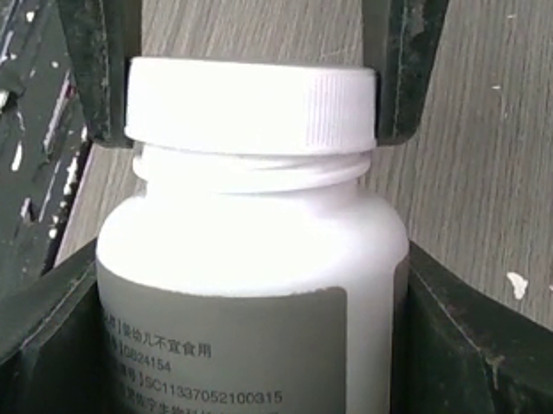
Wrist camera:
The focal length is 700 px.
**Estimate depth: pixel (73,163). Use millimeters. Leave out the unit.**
317

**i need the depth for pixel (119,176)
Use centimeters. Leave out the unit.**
31.1

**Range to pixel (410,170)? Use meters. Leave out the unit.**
0.289

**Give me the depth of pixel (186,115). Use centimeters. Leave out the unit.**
9.4

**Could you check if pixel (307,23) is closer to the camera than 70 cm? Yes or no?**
Yes.

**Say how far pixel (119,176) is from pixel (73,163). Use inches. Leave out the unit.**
0.9

